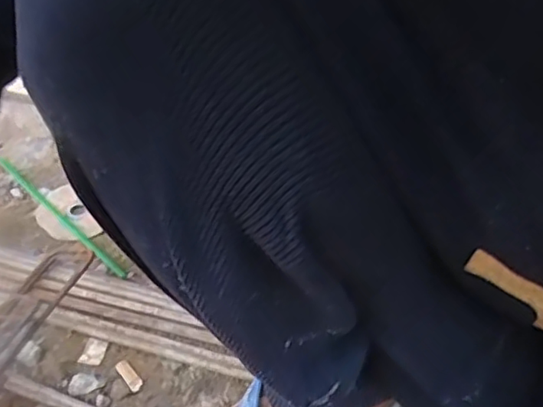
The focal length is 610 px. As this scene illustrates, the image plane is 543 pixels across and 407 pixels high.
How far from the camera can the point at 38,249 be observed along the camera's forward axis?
1.978ft

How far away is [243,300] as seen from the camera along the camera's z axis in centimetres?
21.7

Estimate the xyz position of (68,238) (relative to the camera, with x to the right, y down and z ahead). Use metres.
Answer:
(-0.209, 0.036, 0.623)

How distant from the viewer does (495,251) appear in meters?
0.198

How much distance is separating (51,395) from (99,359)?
1.92 inches

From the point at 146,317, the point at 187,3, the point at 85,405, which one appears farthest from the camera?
the point at 146,317

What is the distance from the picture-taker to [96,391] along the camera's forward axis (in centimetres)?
50.9

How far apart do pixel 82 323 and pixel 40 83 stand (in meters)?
0.393

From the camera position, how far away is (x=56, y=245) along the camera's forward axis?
0.618 metres

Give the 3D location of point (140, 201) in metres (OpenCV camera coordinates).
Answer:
(-0.043, -0.001, 0.200)

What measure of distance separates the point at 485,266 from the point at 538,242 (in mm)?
21

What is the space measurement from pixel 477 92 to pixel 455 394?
180 millimetres

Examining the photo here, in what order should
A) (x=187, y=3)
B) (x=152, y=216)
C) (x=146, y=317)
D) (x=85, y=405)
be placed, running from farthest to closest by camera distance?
(x=146, y=317) → (x=85, y=405) → (x=152, y=216) → (x=187, y=3)

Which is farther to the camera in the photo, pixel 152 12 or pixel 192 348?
pixel 192 348

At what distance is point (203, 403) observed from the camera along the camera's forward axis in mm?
508

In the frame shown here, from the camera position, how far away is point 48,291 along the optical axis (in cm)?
55.6

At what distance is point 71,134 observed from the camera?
0.197 m

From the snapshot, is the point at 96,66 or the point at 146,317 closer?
the point at 96,66

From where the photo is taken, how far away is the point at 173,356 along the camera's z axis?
1.727ft

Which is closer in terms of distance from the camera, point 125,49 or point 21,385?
point 125,49

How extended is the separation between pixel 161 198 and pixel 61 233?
1.544 feet

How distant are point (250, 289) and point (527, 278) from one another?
0.304 feet

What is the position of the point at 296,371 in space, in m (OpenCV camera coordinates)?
(0.011, 0.073, 0.264)
